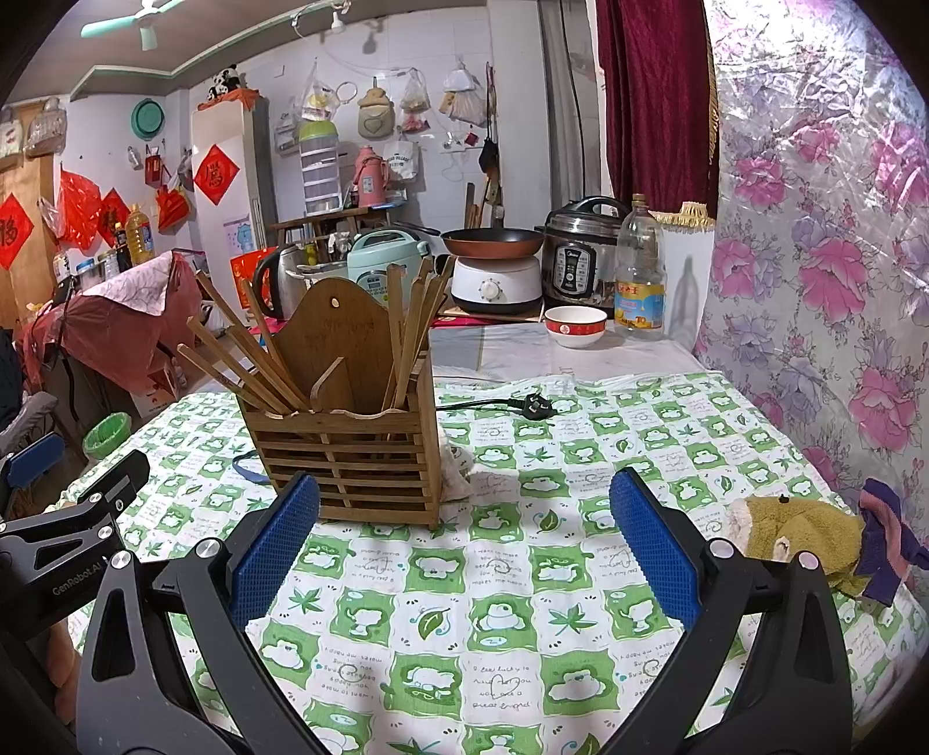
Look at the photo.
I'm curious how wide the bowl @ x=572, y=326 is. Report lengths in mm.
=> 109 mm.
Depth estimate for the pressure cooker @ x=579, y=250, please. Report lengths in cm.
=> 75.0 cm.
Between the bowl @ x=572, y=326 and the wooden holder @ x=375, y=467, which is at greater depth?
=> The bowl.
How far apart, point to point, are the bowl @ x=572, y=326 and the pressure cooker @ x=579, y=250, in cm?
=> 25.0 cm.
